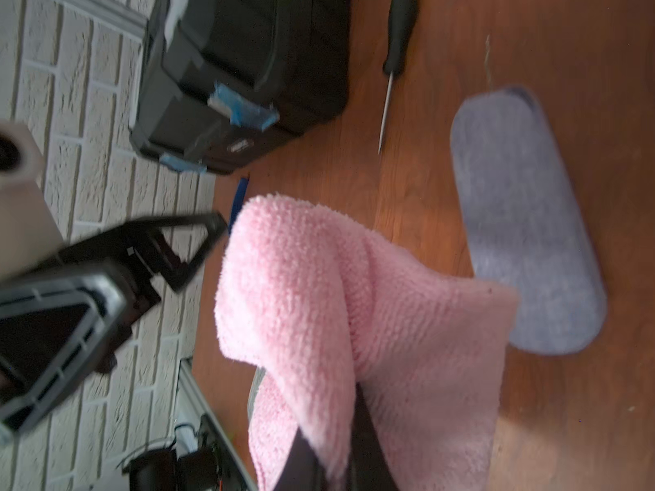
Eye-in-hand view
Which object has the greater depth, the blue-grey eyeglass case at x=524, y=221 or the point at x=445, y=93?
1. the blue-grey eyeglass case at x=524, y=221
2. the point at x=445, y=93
2. the point at x=445, y=93
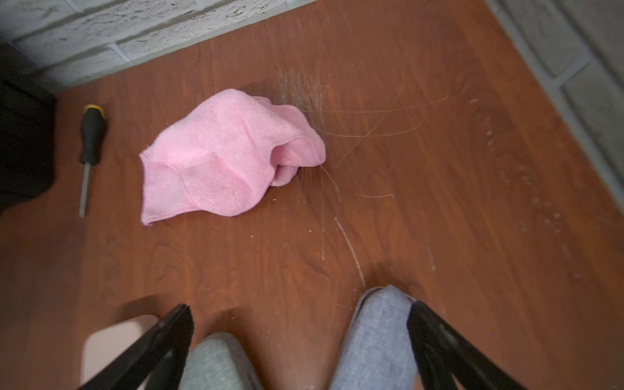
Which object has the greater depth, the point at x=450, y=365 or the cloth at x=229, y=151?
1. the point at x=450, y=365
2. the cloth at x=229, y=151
2. the cloth at x=229, y=151
